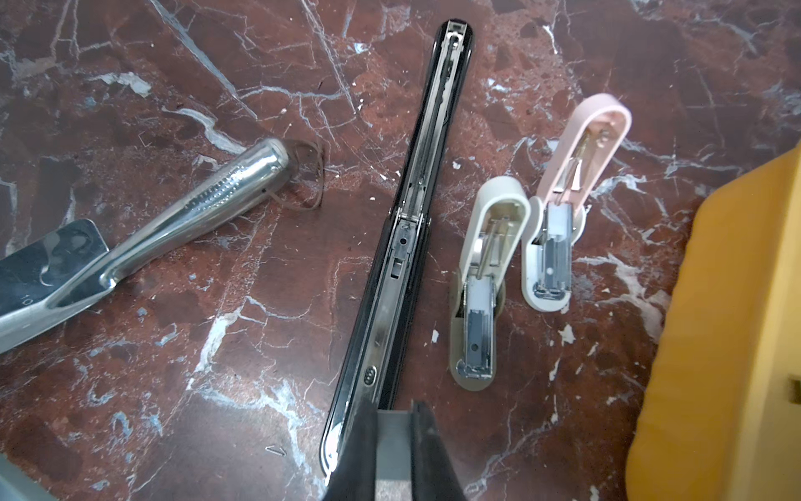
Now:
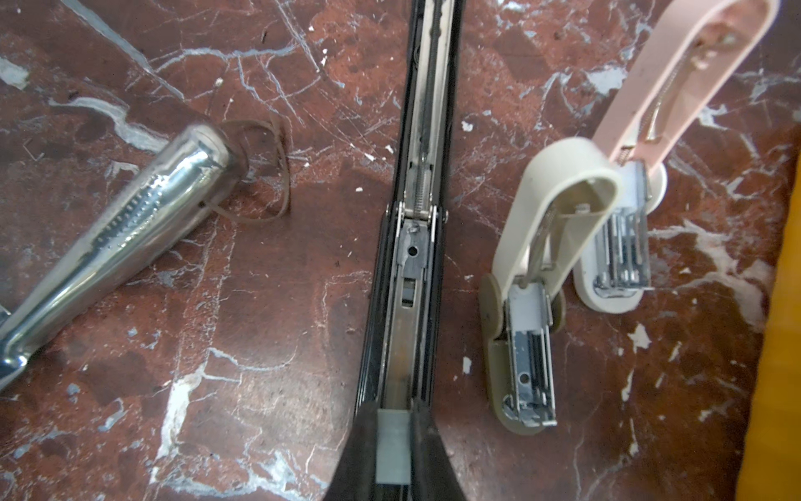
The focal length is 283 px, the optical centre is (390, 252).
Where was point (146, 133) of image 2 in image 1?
[226, 139]
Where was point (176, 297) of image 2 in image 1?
[228, 256]
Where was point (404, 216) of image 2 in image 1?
[400, 217]
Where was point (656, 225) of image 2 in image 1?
[587, 254]
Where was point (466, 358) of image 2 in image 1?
[435, 331]
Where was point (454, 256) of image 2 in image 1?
[436, 255]
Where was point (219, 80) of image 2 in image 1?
[284, 110]
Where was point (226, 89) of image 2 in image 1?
[288, 116]
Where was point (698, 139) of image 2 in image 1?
[624, 197]
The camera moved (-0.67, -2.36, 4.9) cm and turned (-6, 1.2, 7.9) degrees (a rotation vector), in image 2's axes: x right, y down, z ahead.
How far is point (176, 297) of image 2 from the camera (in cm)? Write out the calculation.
In image 1: (228, 256)
Lens distortion: small
With the camera's turn undone = (228, 256) rotated by (6, -1.2, -7.9) degrees = (220, 249)
Shift in y = 249 - 297 = -48 px
Pixels from centre = 249 - 252 = -3 px
Depth = (focal length * move down - pixels from centre * move ahead) / shift = (283 * (-2.36) - (-3) * 4.9) / (-48) = (-667.88 - (-14.7)) / (-48) = -653.18 / (-48) = 13.6 cm
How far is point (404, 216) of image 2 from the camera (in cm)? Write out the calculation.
In image 1: (400, 217)
Lens distortion: small
With the camera's turn undone = (400, 217) rotated by (6, -1.2, -7.9) degrees = (387, 186)
Shift in y = 186 - 216 = -30 px
Pixels from centre = 186 - 252 = -66 px
Depth = (focal length * move down - pixels from centre * move ahead) / shift = (283 * (-2.36) - (-66) * 4.9) / (-30) = (-667.88 - (-323.4)) / (-30) = -344.48 / (-30) = 11.5 cm
